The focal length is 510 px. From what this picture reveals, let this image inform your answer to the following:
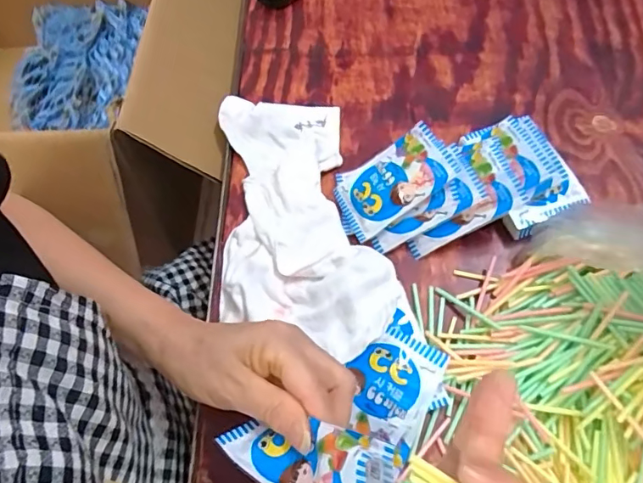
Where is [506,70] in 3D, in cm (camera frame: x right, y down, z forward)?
(19.7, -18.2, 54.5)

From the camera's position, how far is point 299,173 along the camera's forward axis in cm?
46.9

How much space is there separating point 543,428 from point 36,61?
2.583 ft

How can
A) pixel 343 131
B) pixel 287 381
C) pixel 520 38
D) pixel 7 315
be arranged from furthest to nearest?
1. pixel 520 38
2. pixel 343 131
3. pixel 287 381
4. pixel 7 315

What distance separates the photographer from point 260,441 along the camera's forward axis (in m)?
0.298

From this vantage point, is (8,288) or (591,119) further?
(591,119)

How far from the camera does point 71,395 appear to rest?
25.0cm

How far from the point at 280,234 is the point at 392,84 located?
0.706ft

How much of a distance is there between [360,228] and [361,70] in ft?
0.662

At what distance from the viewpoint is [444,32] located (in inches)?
22.63

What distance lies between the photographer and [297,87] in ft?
1.769

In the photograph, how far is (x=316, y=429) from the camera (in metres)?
0.279

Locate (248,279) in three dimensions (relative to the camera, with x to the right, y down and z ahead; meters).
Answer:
(-0.062, 0.032, 0.426)

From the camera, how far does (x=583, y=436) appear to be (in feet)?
1.180

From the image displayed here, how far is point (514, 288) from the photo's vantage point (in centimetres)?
41.8

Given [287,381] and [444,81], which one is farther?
[444,81]

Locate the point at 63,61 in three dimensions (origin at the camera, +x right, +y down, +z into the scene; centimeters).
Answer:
(-38.6, -26.9, 73.1)

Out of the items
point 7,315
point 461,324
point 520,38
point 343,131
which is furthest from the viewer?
point 520,38

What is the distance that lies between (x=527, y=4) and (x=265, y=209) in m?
0.399

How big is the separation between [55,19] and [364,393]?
28.52 inches

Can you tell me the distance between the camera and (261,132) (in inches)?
19.65

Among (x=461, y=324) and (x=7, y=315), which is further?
(x=461, y=324)

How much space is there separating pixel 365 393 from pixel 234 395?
121 mm
